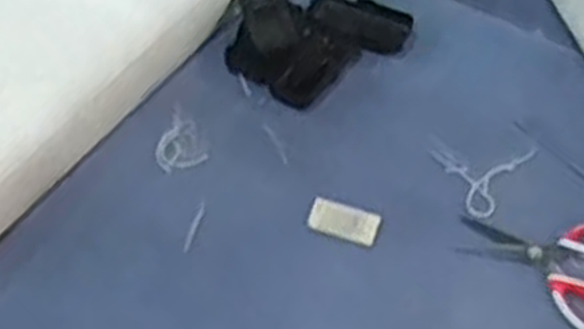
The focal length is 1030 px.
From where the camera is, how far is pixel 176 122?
994 millimetres

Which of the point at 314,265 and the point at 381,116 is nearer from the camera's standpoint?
the point at 314,265

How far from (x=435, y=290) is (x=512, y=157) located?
0.18 metres

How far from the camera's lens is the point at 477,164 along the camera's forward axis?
99.6 centimetres

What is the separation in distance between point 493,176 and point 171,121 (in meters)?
0.32

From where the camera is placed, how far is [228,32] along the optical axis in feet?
3.45

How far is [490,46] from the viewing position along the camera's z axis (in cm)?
113.7

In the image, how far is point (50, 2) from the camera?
1031 millimetres

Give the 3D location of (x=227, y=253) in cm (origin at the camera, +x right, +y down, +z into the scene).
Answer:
(-5.8, 8.0, 93.3)

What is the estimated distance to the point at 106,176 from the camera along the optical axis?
0.96m

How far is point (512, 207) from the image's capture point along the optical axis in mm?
957

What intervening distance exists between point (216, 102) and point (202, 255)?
17.0 centimetres

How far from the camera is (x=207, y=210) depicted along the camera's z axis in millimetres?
951

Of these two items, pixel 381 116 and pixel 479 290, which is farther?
pixel 381 116

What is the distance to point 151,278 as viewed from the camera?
91.8 cm

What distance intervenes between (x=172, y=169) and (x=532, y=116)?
0.37m

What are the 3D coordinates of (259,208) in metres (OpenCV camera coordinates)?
(-0.030, 0.041, 0.952)

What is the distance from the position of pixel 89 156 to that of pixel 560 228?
44.3 centimetres

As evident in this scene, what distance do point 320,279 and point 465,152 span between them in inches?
8.12

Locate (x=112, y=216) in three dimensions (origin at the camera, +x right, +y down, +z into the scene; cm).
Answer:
(-16.5, 4.8, 94.2)
